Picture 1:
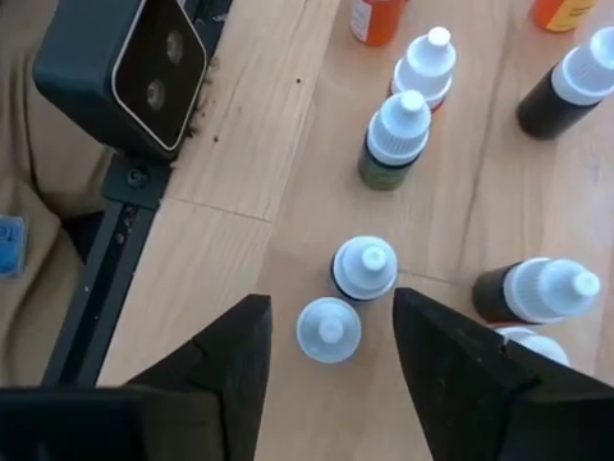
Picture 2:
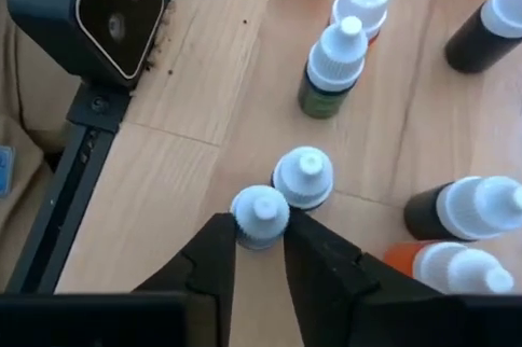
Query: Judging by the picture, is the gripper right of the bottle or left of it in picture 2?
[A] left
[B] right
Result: A
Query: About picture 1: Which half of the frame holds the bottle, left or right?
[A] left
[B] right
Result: B
